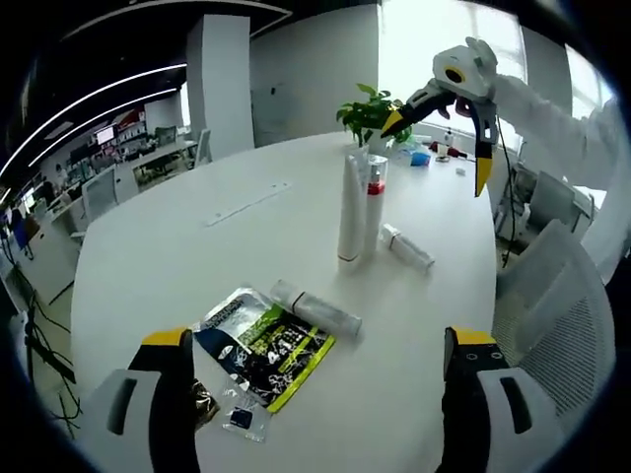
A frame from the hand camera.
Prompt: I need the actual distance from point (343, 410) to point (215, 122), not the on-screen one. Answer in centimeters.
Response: 304.3 cm

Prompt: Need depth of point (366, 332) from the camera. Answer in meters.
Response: 0.238 m

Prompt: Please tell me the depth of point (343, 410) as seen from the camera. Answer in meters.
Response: 0.160 m

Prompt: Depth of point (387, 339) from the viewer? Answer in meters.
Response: 0.228 m

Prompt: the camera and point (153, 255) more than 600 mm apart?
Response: no

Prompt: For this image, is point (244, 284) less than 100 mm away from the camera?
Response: no

